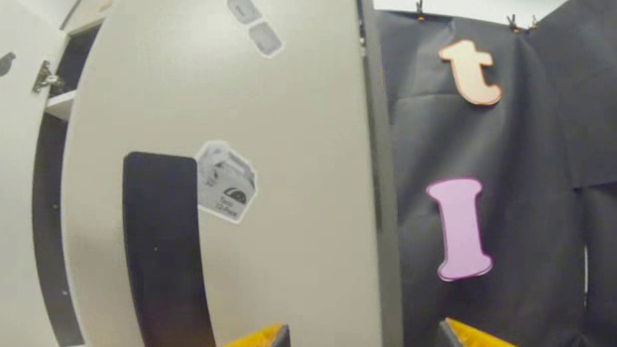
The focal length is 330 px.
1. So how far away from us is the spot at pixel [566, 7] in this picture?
26.2 inches
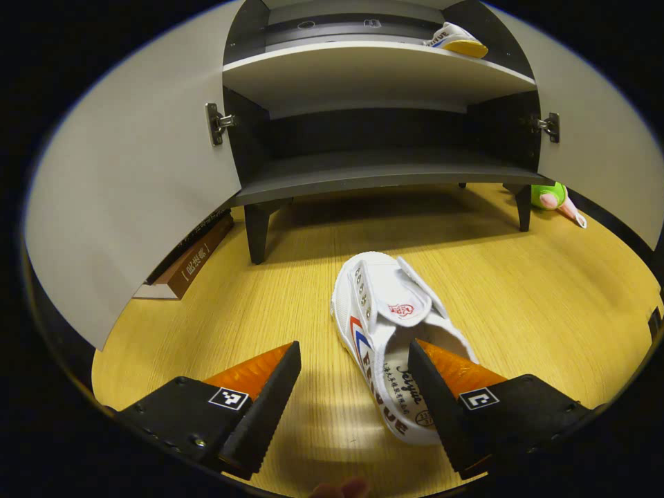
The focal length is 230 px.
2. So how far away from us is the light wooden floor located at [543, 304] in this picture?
6.4 inches
